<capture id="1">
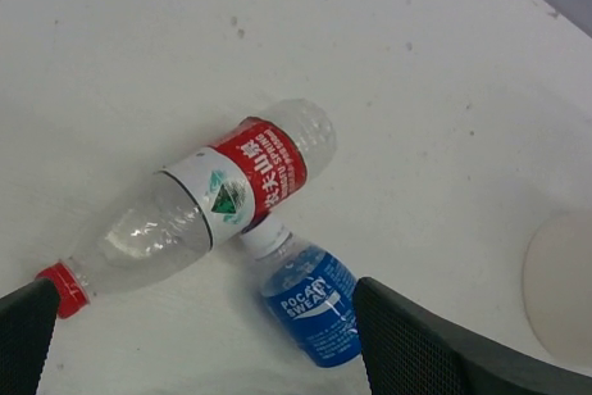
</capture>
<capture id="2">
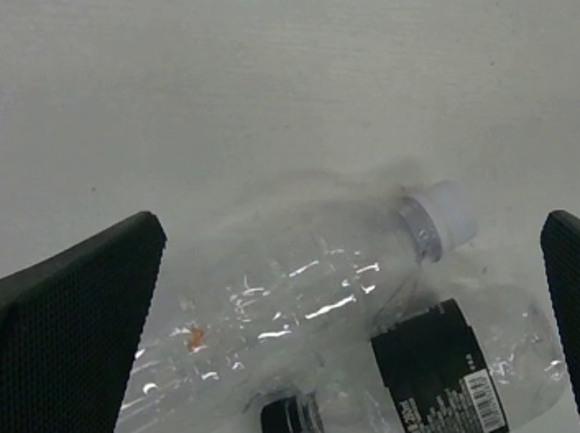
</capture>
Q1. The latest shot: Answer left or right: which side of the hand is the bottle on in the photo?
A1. Right

